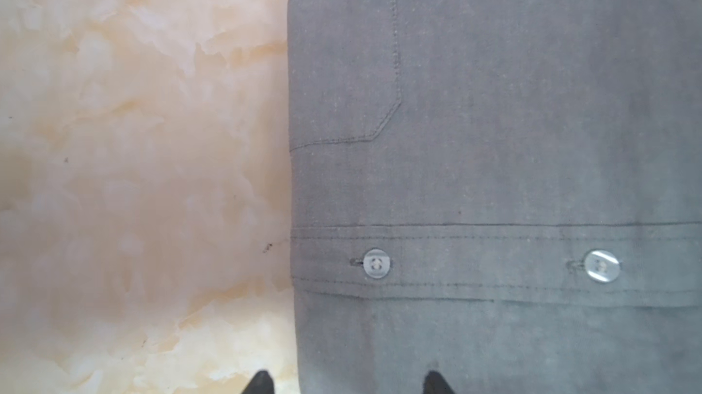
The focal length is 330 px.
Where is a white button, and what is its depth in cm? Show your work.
Position in the image: (601, 265)
Opposite edges: (584, 266), (620, 266)
Span in pixels = 620 - 584 = 36 px
Real span ≈ 1.6 cm
Depth = focal length * real span / span in pixels = 330 * 1.6 / 36 = 14.7 cm
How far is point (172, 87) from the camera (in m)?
0.215
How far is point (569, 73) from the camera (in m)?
0.153
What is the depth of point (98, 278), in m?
0.206
